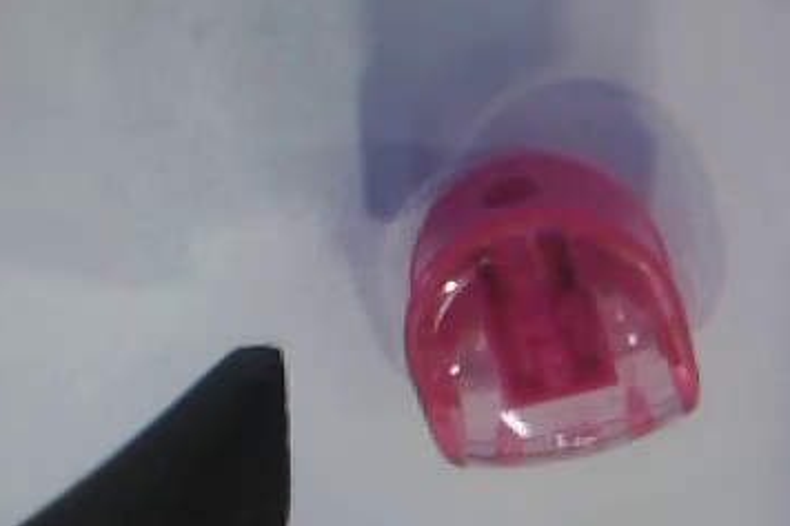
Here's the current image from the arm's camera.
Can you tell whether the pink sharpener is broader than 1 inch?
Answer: Yep
